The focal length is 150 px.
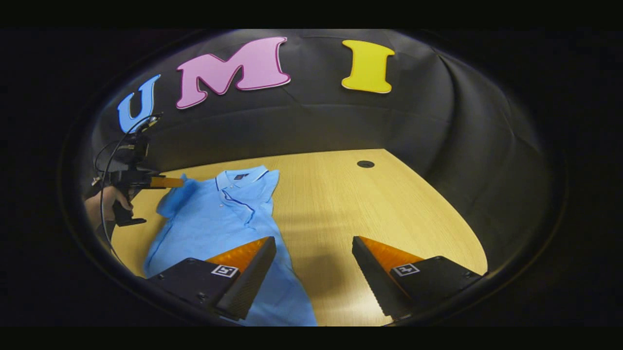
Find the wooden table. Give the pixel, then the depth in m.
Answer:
(350, 204), 0.302 m

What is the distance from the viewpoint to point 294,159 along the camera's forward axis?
0.523 metres

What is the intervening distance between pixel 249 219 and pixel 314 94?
43.2cm

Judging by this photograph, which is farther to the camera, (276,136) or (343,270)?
(276,136)

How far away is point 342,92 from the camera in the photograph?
0.360 meters

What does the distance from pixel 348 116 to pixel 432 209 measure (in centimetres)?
42.0

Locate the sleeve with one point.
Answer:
(174, 198)

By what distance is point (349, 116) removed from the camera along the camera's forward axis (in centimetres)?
44.2

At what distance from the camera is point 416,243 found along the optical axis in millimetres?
188

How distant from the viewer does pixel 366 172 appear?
1.348ft

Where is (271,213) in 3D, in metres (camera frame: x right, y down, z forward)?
(-0.081, 0.061, 0.285)

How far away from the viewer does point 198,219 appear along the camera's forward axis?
0.268m

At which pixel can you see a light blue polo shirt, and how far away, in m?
(219, 218), 0.275 m

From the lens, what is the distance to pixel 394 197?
306 mm

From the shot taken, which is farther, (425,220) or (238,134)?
(238,134)

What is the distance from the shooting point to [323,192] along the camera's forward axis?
34.3cm

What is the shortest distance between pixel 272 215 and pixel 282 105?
1.229 feet

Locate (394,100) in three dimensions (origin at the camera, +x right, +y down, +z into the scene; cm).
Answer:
(29.8, -35.4, 36.4)

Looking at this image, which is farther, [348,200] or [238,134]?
[238,134]

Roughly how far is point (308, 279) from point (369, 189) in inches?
10.50
